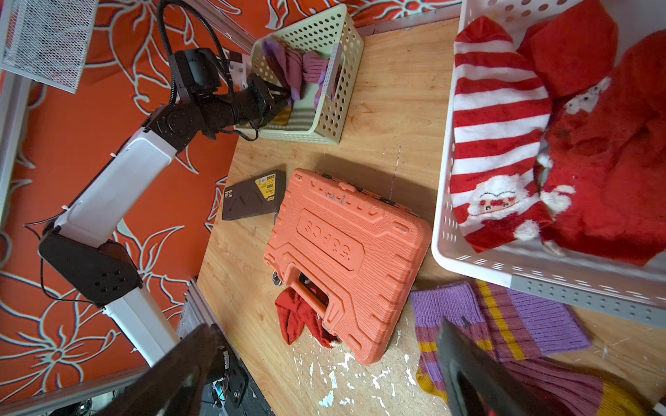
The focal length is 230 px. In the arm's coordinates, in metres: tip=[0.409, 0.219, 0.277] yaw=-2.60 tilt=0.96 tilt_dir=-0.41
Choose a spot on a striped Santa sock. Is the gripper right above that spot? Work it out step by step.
Striped Santa sock: at (503, 104)
Spot straight below the gripper: (458, 295)
Offset right in the image ≈ 0.075 m
Offset up in the image ≈ 0.169 m
Image right, in the arm's axes = (cos(yaw), sin(yaw)) = (cos(-2.60), sin(-2.60)) = (-0.857, -0.516)
Image up, in the arm's axes = (-sin(yaw), cos(yaw)) = (0.516, -0.857)
Move = offset right × image right + offset up × image up = 0.075 × (-0.857, -0.516) + 0.169 × (0.516, -0.857) = (0.023, -0.184) m
Target = tip + move = (0.409, 0.219) + (0.023, -0.184) = (0.432, 0.035) m
Length of the move = √(0.023² + (-0.184)²) = 0.185 m
Lined up (within 0.02 m)? 0.185 ≥ 0.02, so no
